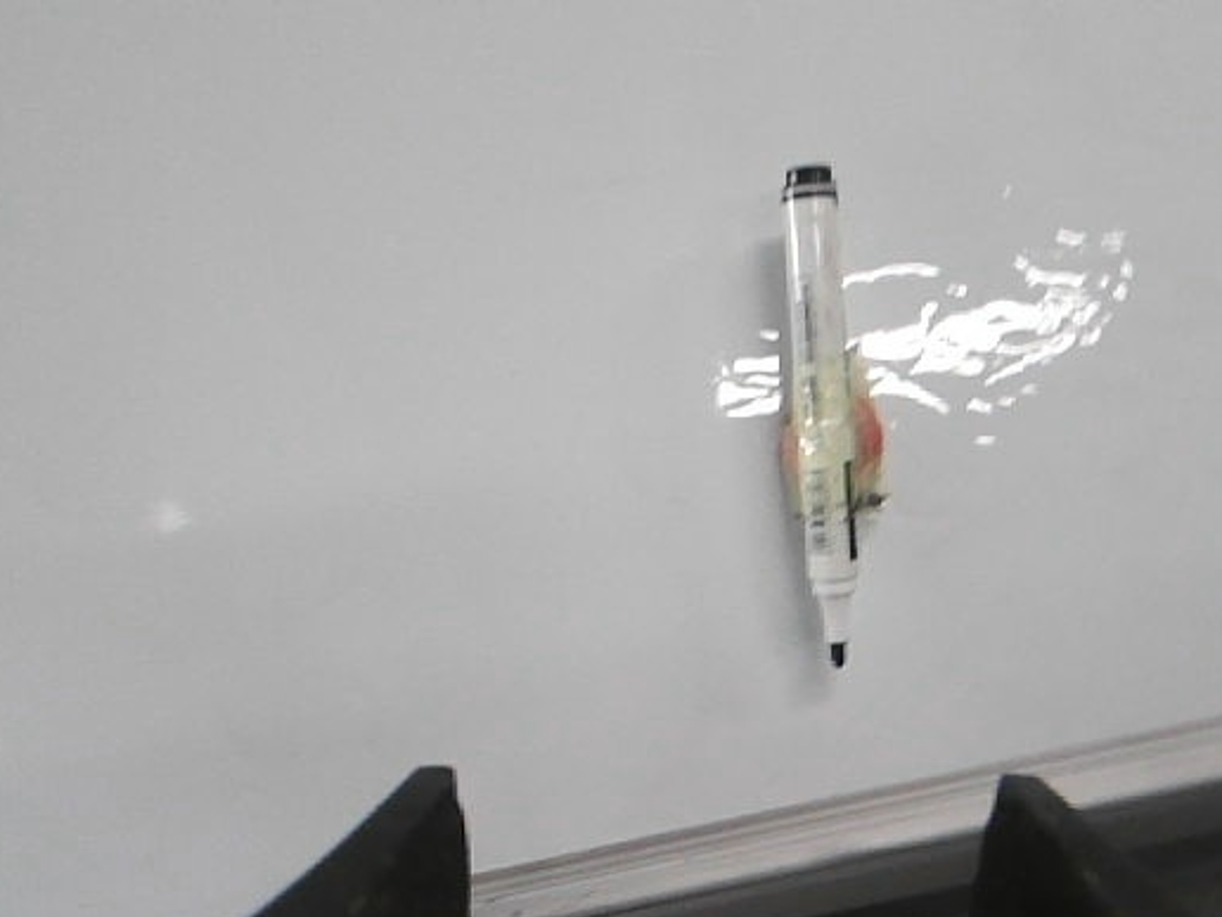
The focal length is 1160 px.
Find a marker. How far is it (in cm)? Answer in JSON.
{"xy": [813, 278], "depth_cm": 31.7}
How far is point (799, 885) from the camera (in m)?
0.357
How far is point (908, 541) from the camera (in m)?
0.349
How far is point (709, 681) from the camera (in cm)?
34.9
